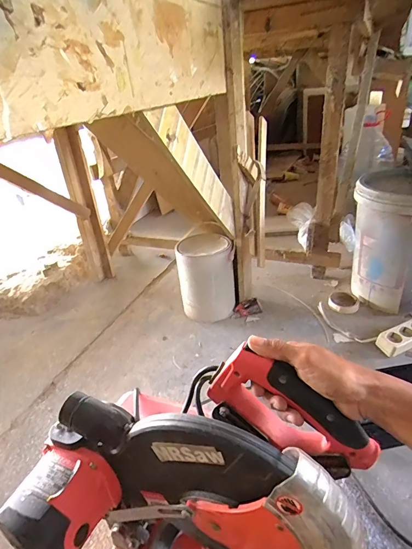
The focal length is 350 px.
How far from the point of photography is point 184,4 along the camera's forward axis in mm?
625

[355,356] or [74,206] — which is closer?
[355,356]

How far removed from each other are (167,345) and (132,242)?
60.3 centimetres

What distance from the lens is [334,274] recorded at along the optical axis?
1.255 meters

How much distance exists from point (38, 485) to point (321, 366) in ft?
1.158

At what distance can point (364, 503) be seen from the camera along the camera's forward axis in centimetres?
60.0

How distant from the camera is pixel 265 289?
123.1 centimetres

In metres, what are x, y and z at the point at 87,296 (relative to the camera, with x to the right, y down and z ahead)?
(-0.421, 0.077, 1.245)

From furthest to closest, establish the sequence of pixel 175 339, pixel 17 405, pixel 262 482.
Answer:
pixel 175 339, pixel 17 405, pixel 262 482

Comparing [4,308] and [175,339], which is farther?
[4,308]

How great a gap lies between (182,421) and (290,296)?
0.876 metres

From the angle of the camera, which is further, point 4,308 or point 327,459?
point 4,308

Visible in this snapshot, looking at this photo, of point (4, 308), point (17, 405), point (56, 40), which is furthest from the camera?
point (4, 308)

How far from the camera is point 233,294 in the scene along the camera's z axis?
1102 millimetres

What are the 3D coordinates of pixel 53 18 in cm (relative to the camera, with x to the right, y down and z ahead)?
(-16.6, -27.9, 38.1)

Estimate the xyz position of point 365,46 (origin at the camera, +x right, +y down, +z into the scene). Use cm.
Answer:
(59.4, -85.0, 130.5)

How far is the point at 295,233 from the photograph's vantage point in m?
1.560

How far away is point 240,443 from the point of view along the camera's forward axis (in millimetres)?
328

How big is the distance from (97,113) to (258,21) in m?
0.718

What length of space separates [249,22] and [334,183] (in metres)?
0.525

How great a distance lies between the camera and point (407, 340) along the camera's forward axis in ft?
2.946

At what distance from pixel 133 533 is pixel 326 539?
0.969 feet

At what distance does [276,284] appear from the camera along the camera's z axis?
1.224 meters
